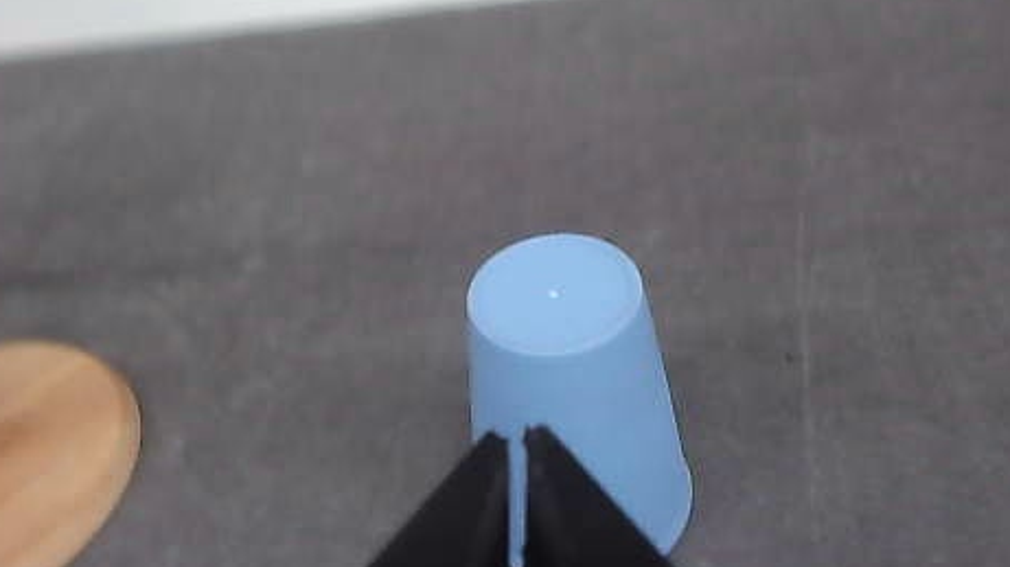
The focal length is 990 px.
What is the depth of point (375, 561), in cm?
8.9
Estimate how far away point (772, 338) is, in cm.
43.4
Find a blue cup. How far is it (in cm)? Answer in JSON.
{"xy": [561, 333], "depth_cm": 30.2}
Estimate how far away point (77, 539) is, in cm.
39.1
